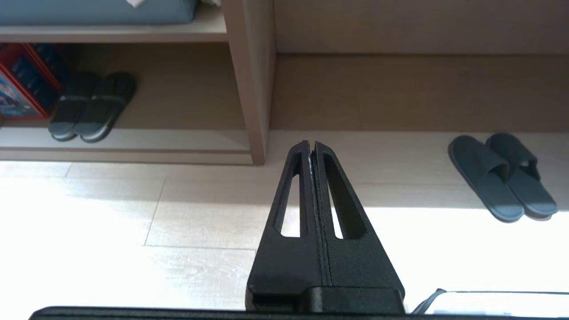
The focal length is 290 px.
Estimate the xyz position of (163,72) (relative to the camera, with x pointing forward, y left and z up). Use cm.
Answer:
(99.2, 42.4, 30.8)

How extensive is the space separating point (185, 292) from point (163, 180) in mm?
331

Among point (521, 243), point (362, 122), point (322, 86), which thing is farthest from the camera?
point (322, 86)

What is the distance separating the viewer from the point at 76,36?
1.749ft

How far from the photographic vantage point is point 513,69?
105.4 centimetres

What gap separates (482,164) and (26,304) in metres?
1.189

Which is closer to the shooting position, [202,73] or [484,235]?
[484,235]

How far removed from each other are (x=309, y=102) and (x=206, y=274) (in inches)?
24.86

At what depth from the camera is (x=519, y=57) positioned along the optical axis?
108.6cm

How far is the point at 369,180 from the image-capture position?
828mm

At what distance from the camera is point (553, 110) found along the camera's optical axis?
0.945m

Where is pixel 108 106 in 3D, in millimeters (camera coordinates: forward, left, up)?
(869, 539, 166)

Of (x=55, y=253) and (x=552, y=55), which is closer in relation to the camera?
(x=55, y=253)

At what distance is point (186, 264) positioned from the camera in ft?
2.328

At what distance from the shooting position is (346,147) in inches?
35.14

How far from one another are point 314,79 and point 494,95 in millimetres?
621

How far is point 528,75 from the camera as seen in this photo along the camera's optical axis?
3.396ft

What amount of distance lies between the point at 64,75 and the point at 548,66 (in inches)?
66.78

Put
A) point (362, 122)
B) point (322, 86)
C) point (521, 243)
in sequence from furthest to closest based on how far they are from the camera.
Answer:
point (322, 86) → point (362, 122) → point (521, 243)

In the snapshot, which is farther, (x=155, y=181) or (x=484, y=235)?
(x=155, y=181)

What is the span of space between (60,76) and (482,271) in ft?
4.396

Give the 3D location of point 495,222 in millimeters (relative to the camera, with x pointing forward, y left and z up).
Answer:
(748, -546, -159)

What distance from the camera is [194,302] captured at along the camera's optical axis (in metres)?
0.659
